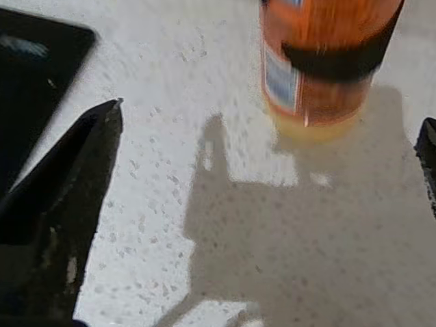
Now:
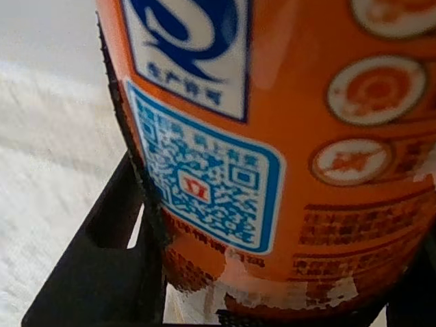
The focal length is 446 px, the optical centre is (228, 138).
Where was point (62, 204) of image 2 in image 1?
[148, 6]
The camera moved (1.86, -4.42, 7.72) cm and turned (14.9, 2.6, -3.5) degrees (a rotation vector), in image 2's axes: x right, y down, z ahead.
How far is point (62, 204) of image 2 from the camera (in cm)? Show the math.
Match in image 1: (148, 6)
Lens distortion: small
Corrected for the turn = (148, 6) rotated by (-14.9, -2.6, 3.5) degrees = (135, 120)
Shift in y = 120 - 204 = -84 px
Pixels from centre = 120 - 138 = -18 px
Depth = (focal length * move down - pixels from centre * move ahead) / shift = (446 * (-4.42) - (-18) * 7.72) / (-84) = (-1971.32 - (-138.96)) / (-84) = -1832.36 / (-84) = 21.8 cm
